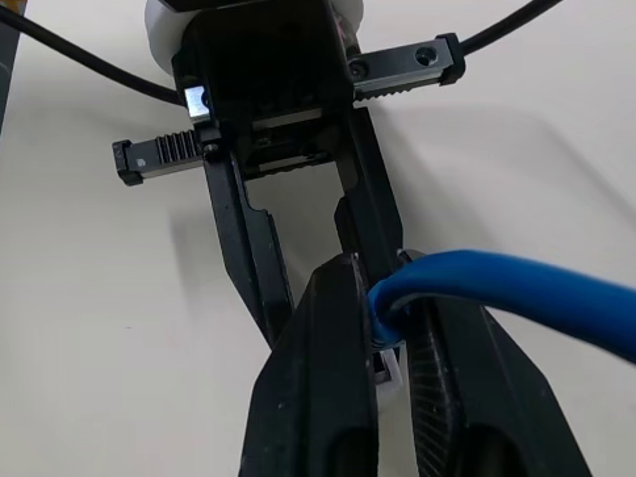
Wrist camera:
Let me check the distance from the spot at pixel (268, 298) to the spot at pixel (95, 436). Report lengths in centimetres. Answer in JSON.
=> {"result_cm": 7.5}
Find the distance between the spot at pixel (95, 436) and the camera. Report lengths in centimetres. Answer in JSON.
=> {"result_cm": 15.6}
Find the distance between the spot at pixel (488, 216) and the camera. Report lengths in centimetres. Answer in JSON.
=> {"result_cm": 19.7}
How far from the camera would you say the spot at pixel (607, 239) is (centimetres)? Answer in JSON.
=> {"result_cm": 18.9}
Find the depth of the spot at pixel (58, 176). Report lengths in centimetres. Answer in JSON.
=> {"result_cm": 21.9}
